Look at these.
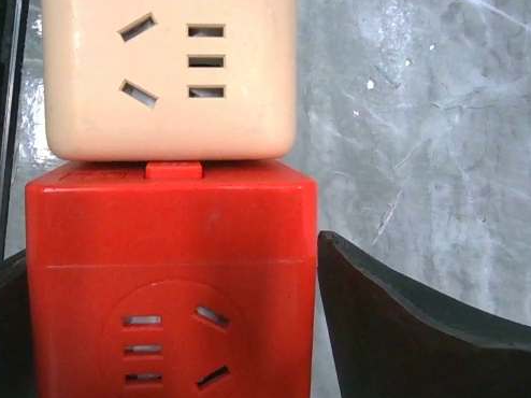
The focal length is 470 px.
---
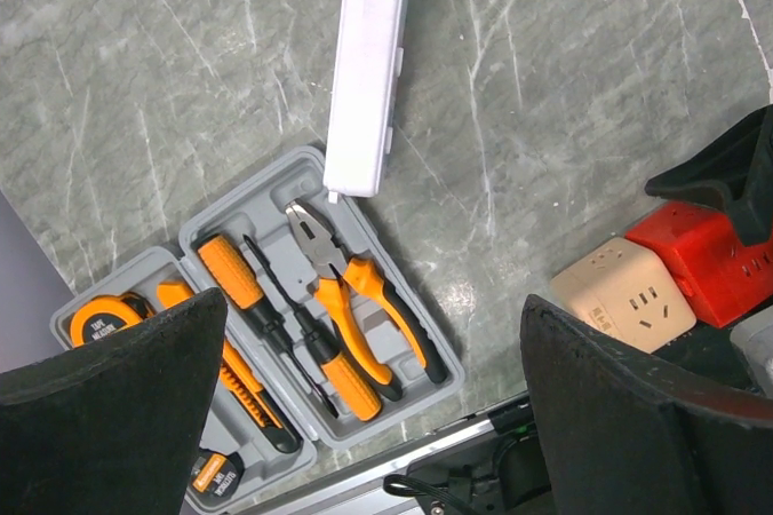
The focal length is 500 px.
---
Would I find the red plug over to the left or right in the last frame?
Right.

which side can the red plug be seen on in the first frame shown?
Left.

